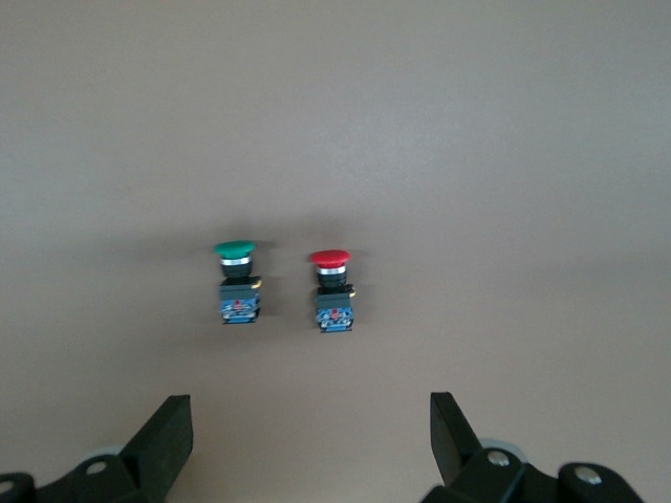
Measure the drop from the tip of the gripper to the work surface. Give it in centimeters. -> 26.1 cm
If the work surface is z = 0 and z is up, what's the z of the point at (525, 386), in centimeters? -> 0.0 cm
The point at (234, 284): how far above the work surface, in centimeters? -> 2.3 cm
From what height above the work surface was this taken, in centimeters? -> 41.2 cm
